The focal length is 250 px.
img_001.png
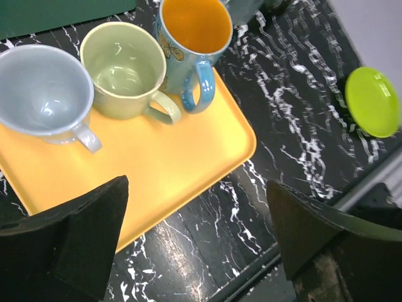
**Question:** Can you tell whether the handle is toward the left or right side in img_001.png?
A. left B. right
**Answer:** A

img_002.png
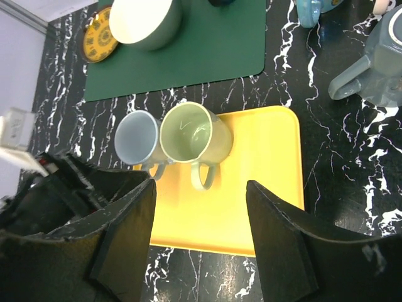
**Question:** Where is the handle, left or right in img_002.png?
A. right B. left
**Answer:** A

